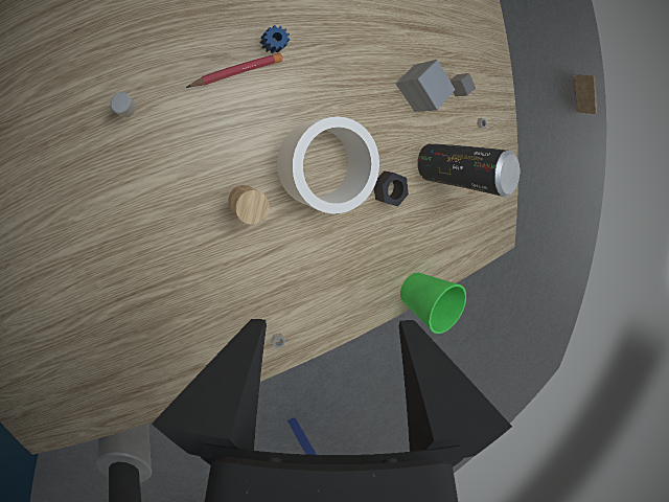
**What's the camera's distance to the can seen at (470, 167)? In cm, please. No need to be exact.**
31

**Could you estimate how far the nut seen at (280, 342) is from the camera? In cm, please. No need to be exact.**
37

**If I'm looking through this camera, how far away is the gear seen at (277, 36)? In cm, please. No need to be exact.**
25

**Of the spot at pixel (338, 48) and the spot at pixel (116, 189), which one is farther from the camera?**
spot at pixel (338, 48)

